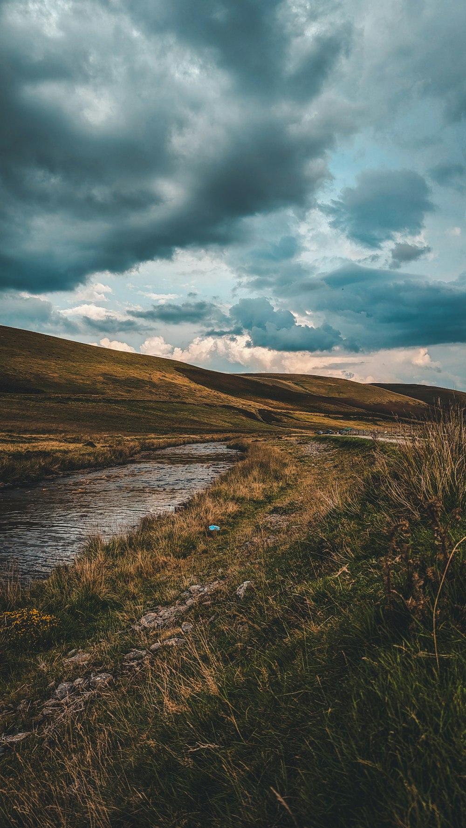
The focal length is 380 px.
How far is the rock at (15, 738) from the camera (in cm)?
403.9
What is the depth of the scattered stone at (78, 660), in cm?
527.3
